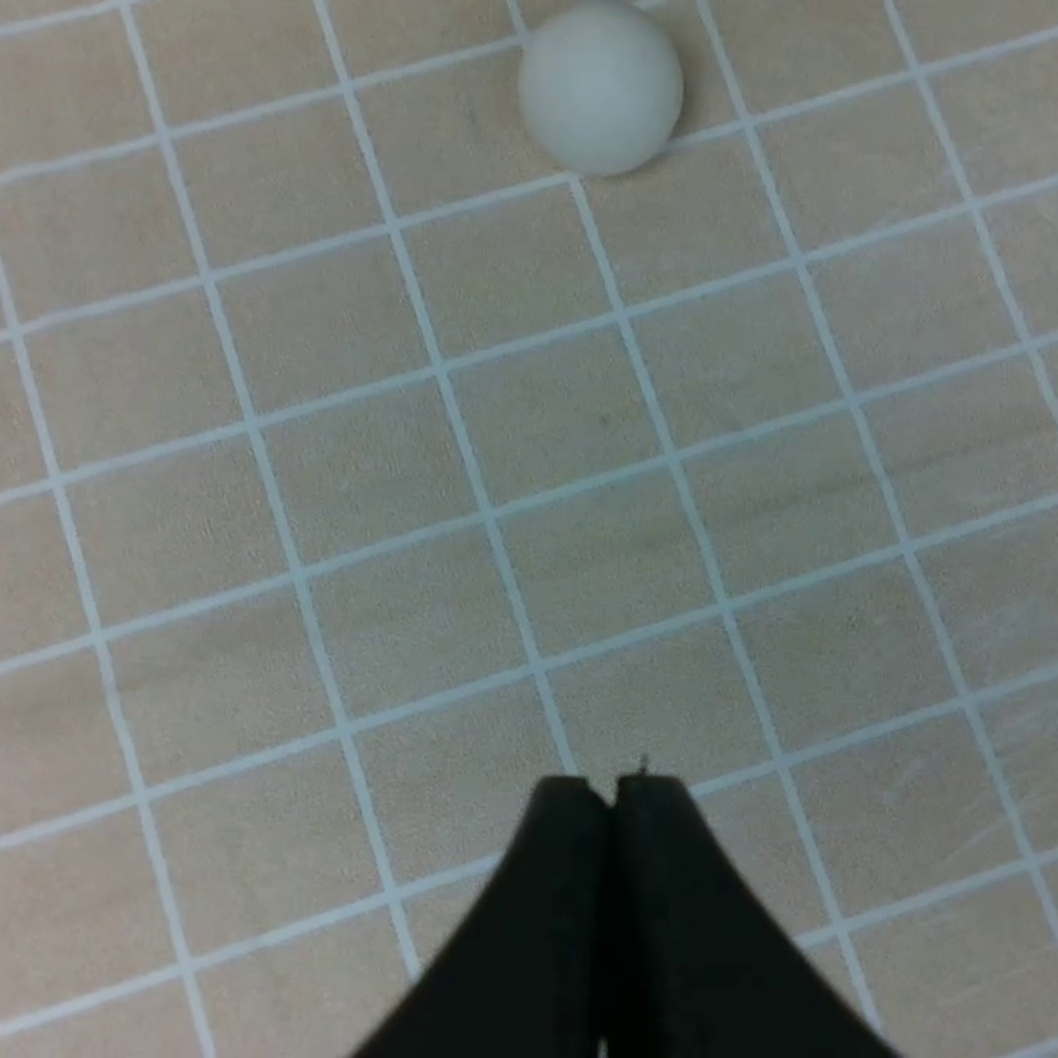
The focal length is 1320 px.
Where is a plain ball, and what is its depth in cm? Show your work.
Pixel: (604, 83)
Edge pixels: (519, 88), (682, 88)
Apparent size = 682 - 519 = 163 px
True size ≈ 3.9 cm
Distance from the camera = focal length * true size / apparent size = 1320 * 3.9 / 163 = 31.6 cm
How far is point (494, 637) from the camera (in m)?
0.315
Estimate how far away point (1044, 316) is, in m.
0.338
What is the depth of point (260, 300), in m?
0.329
